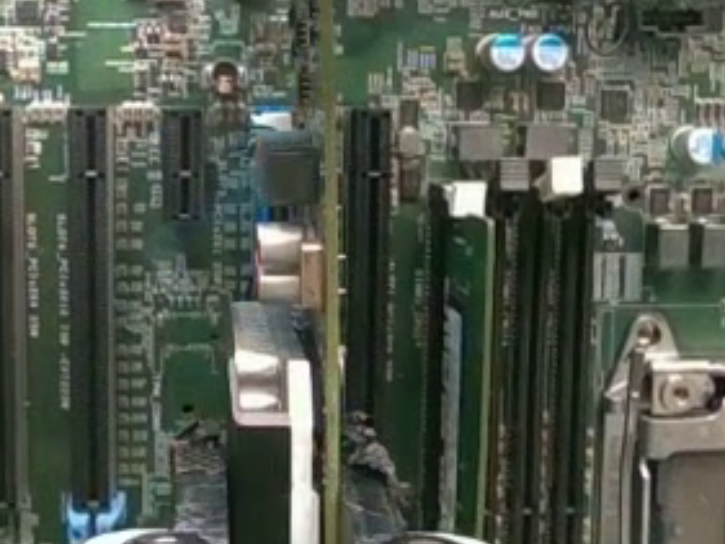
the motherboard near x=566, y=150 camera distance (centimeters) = 24
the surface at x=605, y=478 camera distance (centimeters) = 25
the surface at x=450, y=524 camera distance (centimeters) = 24
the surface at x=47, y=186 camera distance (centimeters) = 22
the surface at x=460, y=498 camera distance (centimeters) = 23
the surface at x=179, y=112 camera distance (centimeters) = 21
